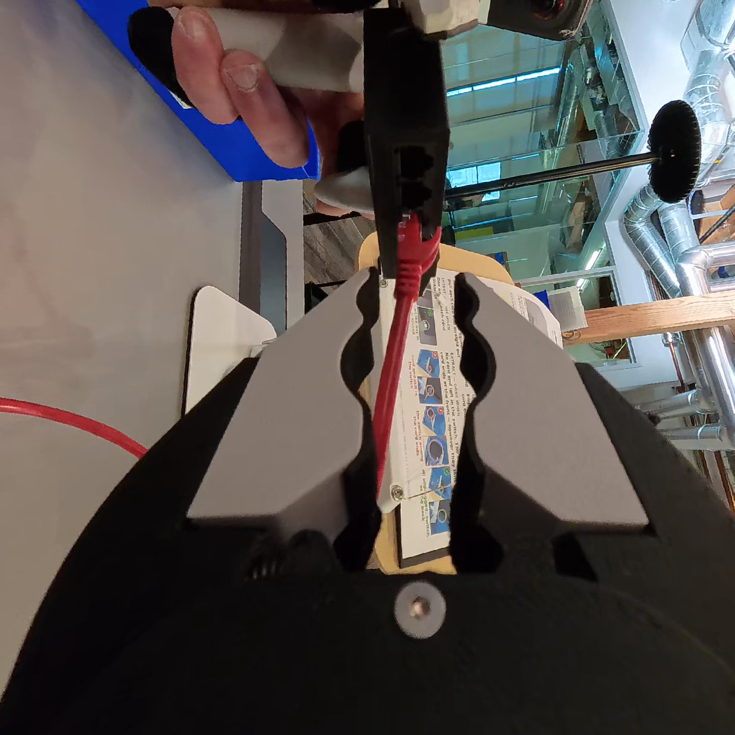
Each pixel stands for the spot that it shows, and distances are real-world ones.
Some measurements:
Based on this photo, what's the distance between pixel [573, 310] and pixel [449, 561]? 145.3 cm.
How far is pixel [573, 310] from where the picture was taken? 157.8 cm.
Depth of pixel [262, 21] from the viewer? 16.1 cm.
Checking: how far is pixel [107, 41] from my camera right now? 34.0 cm.
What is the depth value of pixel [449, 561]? 39.7 cm.
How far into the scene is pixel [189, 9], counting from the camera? 15.6 cm.
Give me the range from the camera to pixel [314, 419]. 8.3 cm.
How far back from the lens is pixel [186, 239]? 41.9 cm.
